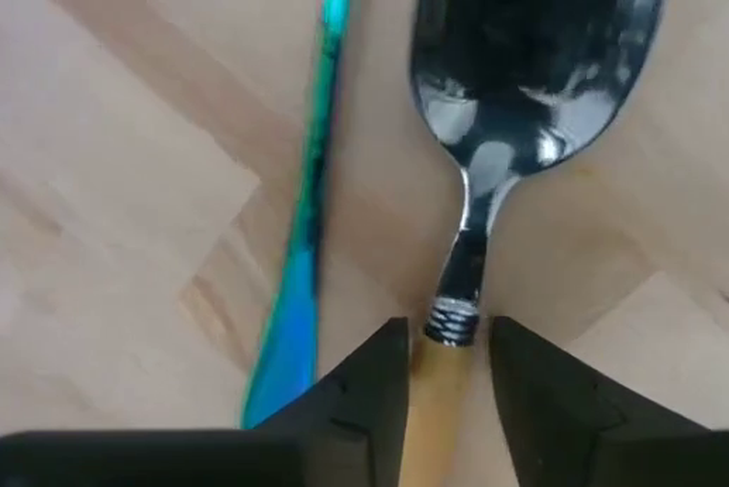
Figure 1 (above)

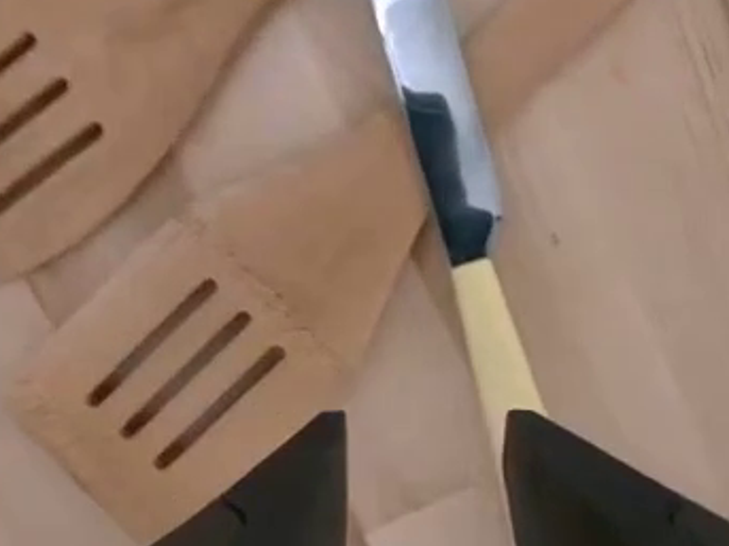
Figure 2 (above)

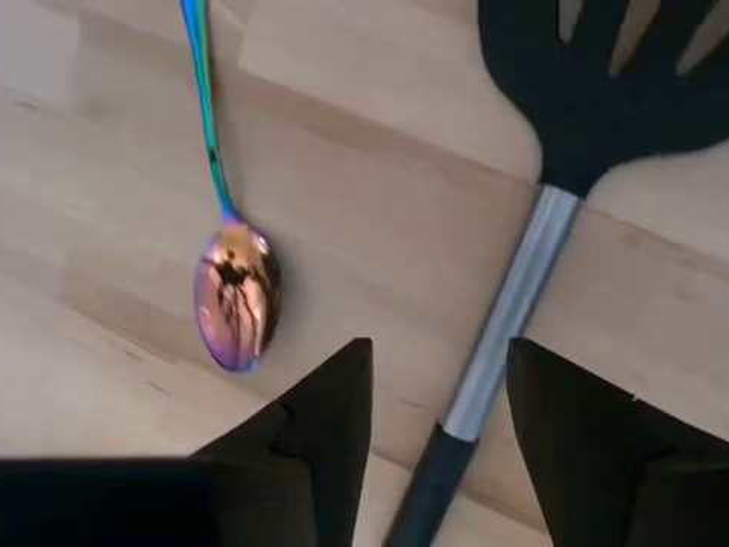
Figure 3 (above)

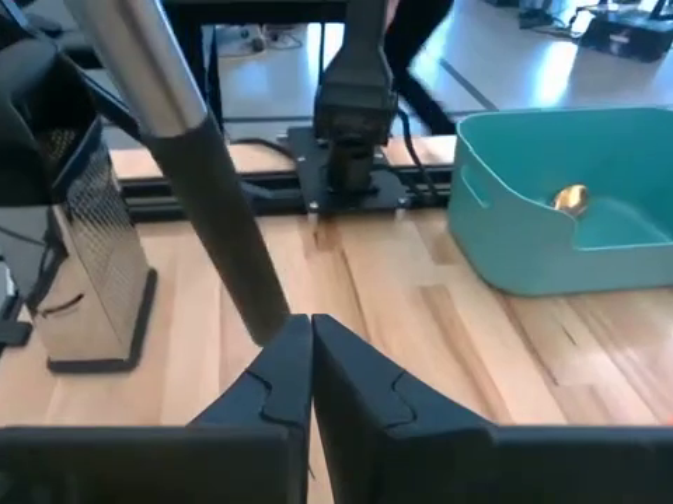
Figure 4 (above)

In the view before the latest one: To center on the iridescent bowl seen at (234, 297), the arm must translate left.
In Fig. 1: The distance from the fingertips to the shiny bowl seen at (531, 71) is 5.9 centimeters.
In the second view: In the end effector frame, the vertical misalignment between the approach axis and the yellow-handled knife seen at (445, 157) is 3.5 centimeters up.
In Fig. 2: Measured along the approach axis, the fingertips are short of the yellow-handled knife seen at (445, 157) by 6.5 centimeters.
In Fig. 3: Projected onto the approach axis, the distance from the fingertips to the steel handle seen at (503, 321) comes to 7.9 centimeters.
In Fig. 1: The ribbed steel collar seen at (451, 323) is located 0.7 centimeters from the end effector's fingertips.
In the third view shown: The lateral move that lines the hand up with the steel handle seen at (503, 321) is 3.1 centimeters to the right.
